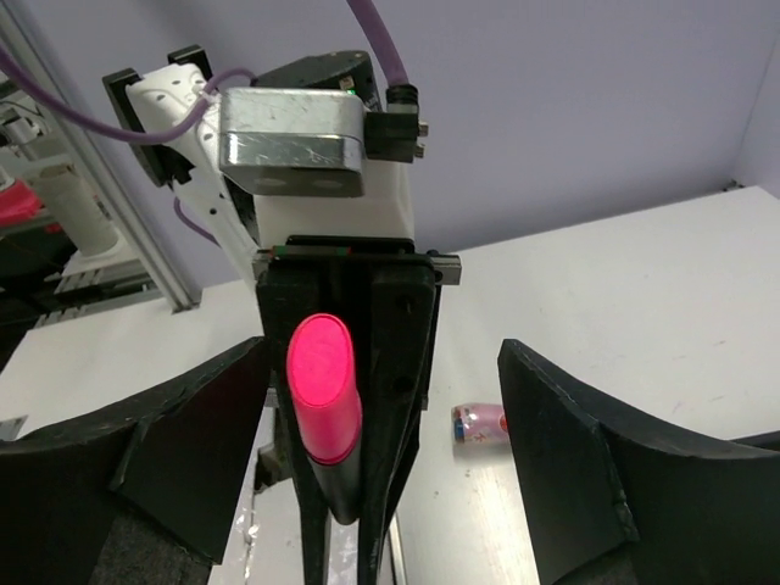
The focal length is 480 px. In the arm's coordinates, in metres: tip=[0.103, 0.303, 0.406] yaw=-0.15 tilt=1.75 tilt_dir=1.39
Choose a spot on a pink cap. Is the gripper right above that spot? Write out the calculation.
Pink cap: at (321, 356)
Going straight down, the gripper lands at: (404, 429)
Error right in the picture ≈ -0.010 m
Error up in the picture ≈ -0.022 m, after correcting for the viewing angle (in raw pixels, the point is above the landing spot)
Picture right, in the arm's axes = (cos(yaw), sin(yaw)) = (cos(-0.15), sin(-0.15)) = (0.989, -0.149)
Picture up, in the arm's axes = (-sin(yaw), cos(yaw)) = (0.149, 0.989)
Move = error right · picture right + error up · picture up = -0.010 · (0.989, -0.149) + (-0.022) · (0.149, 0.989) = (-0.013, -0.020) m
New position = tip + move = (0.103, 0.303) + (-0.013, -0.020) = (0.090, 0.283) m
Length of the move = √((-0.013)² + (-0.020)²) = 0.024 m
Lined up (within 0.02 m)? 0.024 ≥ 0.02, so no
